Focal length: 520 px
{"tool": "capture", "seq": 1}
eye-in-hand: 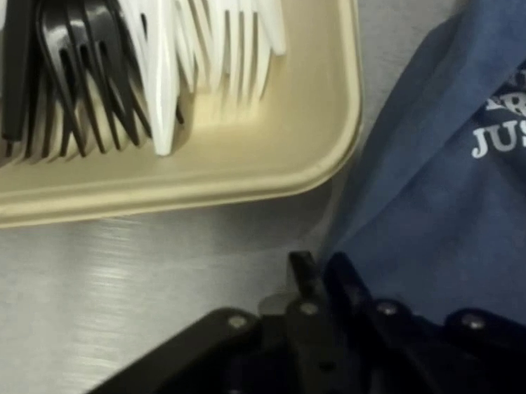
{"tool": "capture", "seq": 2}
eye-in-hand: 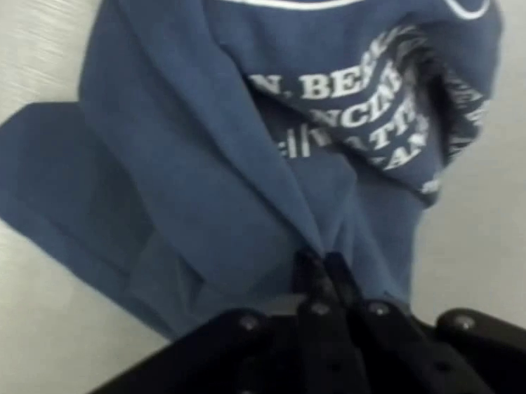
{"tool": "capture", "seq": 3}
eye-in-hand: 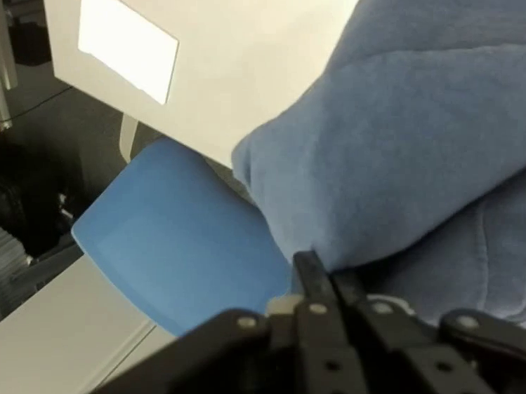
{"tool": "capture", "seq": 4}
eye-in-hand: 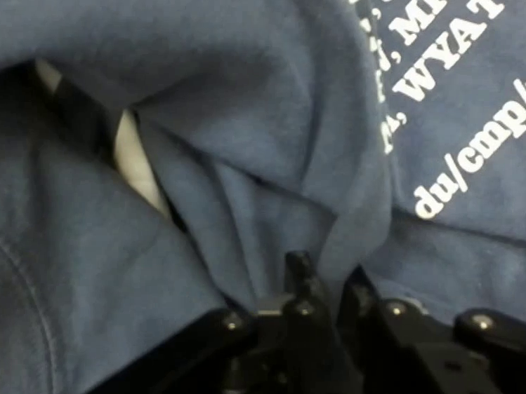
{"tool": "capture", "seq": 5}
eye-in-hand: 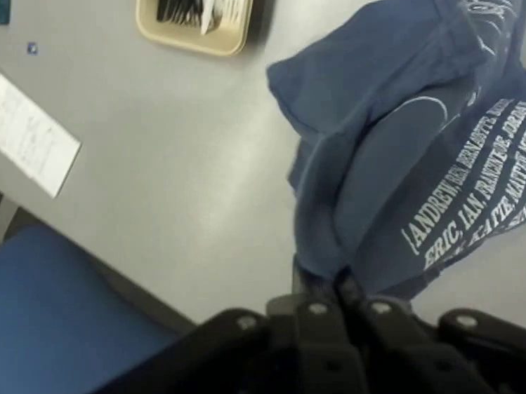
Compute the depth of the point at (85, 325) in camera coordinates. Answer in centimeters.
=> Maybe 104.1 cm.
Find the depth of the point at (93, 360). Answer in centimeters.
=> That's 101.8 cm.
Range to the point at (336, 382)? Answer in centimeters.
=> The point at (336, 382) sits about 9.3 cm away.
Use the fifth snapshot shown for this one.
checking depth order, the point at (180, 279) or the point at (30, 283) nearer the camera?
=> The point at (180, 279).
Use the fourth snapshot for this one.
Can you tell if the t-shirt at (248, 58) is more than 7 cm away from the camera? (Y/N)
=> Y
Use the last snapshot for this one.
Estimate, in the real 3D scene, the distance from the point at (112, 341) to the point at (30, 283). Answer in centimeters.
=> roughly 20.9 cm
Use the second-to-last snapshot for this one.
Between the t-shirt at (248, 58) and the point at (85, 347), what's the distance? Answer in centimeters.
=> approx 10.5 cm
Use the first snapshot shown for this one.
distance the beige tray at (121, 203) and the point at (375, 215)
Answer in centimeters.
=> Estimated: 8.5 cm.
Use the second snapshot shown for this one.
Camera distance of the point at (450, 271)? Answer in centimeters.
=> That's 30.0 cm.
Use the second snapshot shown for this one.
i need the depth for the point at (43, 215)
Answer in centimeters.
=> I'd say 25.3 cm.
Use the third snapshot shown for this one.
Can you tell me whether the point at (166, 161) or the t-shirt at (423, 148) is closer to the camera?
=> The t-shirt at (423, 148) is in front.
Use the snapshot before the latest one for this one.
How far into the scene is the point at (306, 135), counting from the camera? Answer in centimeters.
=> About 16.6 cm.
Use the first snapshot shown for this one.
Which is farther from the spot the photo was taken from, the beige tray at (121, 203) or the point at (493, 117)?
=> The point at (493, 117) is deeper.
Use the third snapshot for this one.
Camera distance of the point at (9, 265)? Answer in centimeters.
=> Roughly 211.1 cm from the viewpoint.
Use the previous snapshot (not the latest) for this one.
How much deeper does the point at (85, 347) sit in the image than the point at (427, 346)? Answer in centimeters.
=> 5.7 cm behind.
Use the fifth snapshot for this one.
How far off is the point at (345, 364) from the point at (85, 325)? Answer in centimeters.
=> My estimate is 104.6 cm.
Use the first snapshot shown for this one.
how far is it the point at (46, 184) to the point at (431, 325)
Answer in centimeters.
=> About 11.8 cm apart.
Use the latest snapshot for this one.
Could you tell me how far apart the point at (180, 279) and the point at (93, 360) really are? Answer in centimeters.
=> It's about 33.3 cm.
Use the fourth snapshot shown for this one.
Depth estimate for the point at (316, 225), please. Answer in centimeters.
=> Roughly 17.6 cm from the viewpoint.
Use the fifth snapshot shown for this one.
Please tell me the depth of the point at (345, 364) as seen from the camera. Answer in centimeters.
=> That's 9.8 cm.
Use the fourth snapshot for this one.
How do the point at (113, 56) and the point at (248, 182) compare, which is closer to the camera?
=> I'd say the point at (113, 56).
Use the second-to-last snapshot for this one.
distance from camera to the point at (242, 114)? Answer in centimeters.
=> About 16.3 cm from the camera.
